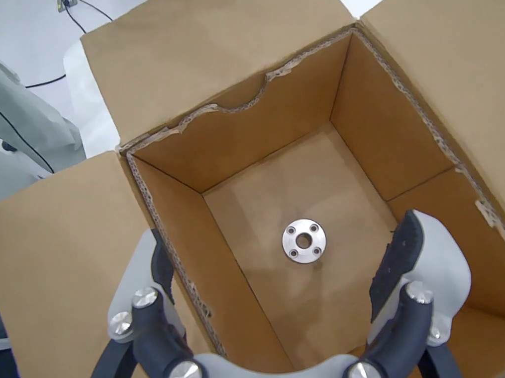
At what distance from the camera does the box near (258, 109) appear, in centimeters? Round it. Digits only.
23
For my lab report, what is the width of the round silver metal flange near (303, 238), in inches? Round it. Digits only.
2
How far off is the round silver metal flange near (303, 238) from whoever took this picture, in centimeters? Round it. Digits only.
32
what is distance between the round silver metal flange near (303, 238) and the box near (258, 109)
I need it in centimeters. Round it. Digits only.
17
